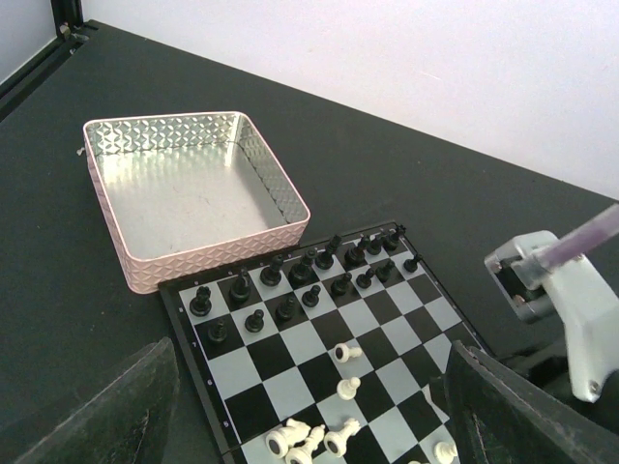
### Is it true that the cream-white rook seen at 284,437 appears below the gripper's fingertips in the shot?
yes

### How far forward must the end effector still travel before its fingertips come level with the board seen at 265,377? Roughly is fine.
about 15 cm

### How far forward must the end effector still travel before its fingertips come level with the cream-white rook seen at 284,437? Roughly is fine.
about 10 cm

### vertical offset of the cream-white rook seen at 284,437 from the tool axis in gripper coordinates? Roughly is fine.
down 17 cm

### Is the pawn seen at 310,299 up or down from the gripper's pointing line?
down

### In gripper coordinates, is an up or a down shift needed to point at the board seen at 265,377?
down

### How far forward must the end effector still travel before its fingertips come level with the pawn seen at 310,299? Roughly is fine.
about 21 cm

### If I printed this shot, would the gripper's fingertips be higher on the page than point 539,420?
yes

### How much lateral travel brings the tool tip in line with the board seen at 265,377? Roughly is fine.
left 4 cm

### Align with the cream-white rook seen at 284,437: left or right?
left

